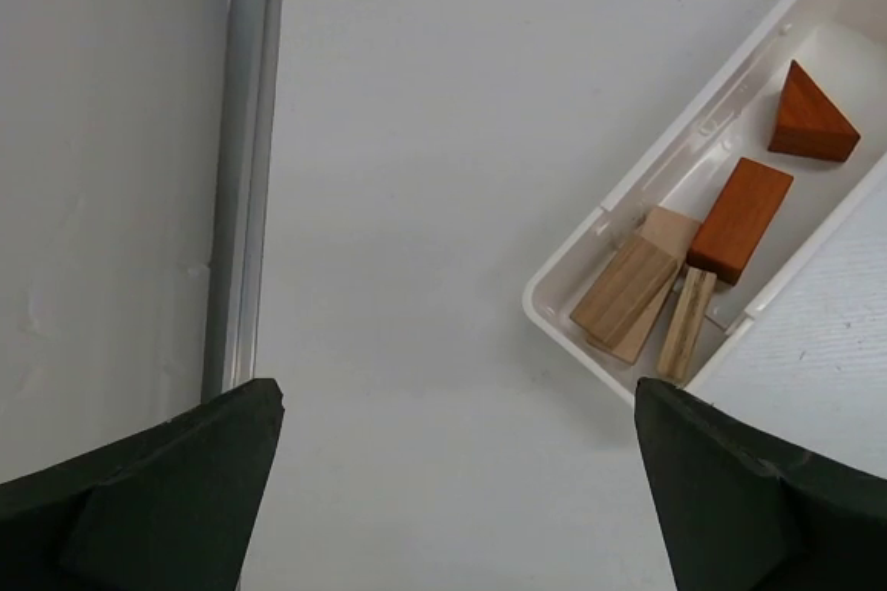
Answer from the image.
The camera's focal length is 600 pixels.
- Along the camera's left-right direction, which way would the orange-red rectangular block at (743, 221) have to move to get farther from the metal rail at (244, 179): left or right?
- Right
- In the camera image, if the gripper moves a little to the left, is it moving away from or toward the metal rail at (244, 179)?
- Toward
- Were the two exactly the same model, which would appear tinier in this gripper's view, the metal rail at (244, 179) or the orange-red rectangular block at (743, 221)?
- The metal rail
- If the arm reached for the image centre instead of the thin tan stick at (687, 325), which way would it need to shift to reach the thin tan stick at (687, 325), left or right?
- Right
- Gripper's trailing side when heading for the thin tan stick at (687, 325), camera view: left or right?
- Left
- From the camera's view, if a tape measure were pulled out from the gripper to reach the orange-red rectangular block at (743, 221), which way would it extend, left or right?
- Right
